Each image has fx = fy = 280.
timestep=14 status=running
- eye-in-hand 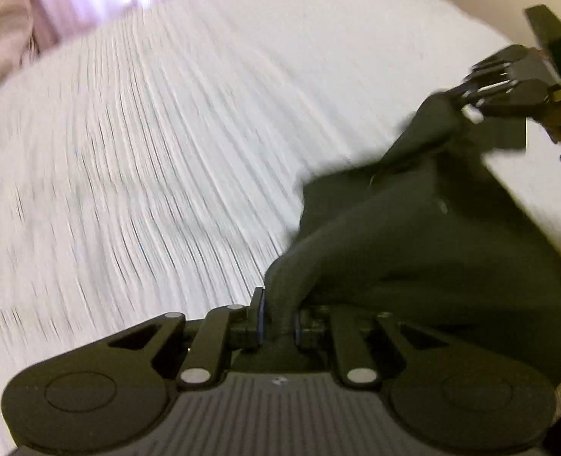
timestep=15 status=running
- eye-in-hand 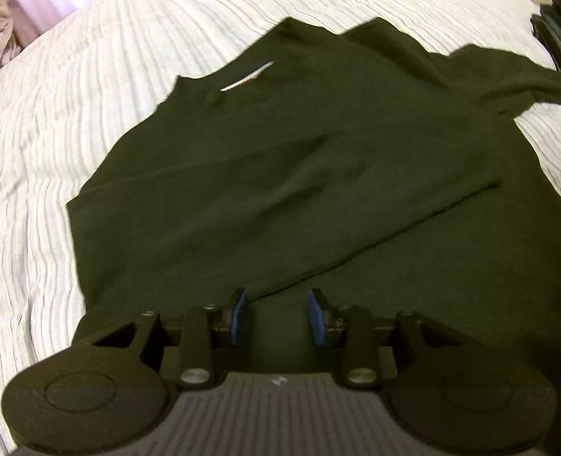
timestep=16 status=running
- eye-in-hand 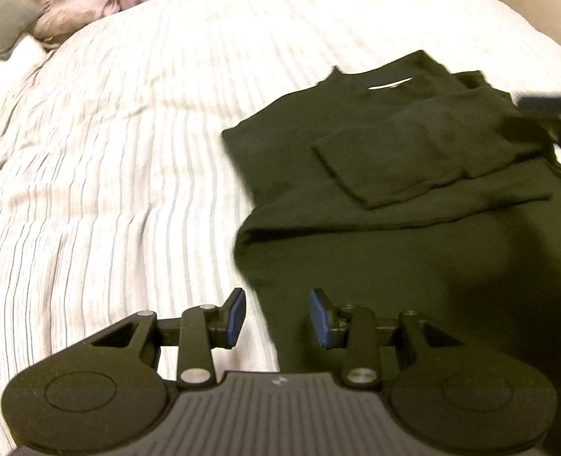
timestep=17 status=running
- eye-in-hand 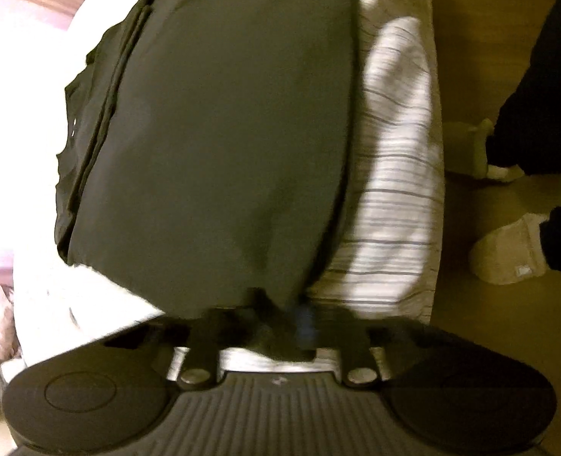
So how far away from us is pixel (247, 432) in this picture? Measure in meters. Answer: 0.046
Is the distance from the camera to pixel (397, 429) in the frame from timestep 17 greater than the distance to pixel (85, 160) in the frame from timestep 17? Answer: no
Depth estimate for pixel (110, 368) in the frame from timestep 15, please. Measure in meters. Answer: 0.058
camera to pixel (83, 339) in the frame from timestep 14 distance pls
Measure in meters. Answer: 0.258
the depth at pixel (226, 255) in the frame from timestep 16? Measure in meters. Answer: 0.261
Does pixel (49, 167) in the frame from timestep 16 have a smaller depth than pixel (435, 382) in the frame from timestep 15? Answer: no
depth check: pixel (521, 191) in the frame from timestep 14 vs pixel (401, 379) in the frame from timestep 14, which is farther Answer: pixel (521, 191) in the frame from timestep 14
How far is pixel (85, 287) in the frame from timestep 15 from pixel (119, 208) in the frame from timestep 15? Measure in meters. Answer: 0.077
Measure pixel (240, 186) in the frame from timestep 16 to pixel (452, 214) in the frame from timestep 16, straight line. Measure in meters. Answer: 0.221
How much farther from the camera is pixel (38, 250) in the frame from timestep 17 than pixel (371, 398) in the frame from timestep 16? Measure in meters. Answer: 0.491
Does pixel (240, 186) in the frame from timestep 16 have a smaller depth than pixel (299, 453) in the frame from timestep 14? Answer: no
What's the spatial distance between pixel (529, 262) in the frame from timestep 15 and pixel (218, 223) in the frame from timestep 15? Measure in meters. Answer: 0.266
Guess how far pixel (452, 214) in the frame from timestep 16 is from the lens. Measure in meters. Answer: 0.247
